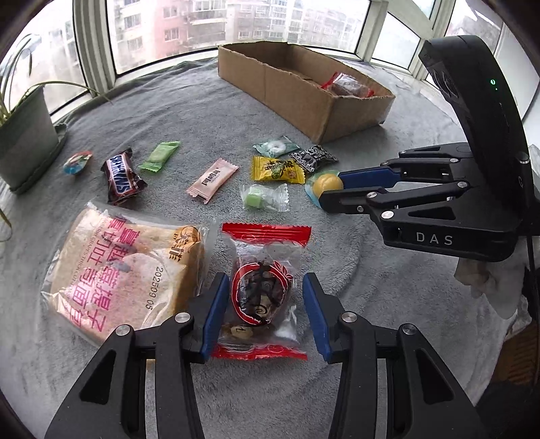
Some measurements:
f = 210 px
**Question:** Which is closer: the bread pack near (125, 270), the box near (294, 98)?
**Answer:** the bread pack

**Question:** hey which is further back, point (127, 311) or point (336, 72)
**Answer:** point (336, 72)

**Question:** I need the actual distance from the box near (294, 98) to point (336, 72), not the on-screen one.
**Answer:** approximately 15.9 cm

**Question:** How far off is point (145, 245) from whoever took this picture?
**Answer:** approximately 10.1 cm

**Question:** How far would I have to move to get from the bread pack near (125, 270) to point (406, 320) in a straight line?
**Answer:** approximately 19.7 cm

